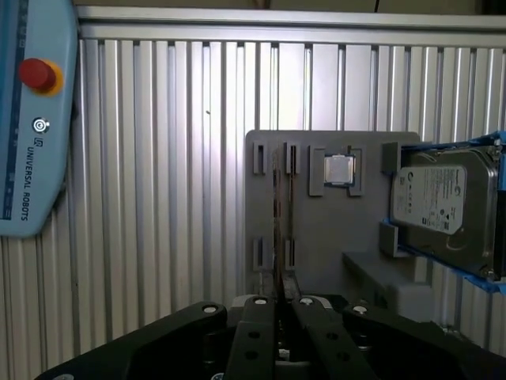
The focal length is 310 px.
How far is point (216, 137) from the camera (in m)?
0.364
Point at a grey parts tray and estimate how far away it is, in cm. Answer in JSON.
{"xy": [331, 229], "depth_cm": 36.7}
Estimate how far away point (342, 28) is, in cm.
35.8
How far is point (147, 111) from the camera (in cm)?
36.0
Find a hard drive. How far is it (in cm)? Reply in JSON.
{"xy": [443, 206], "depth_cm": 27.1}
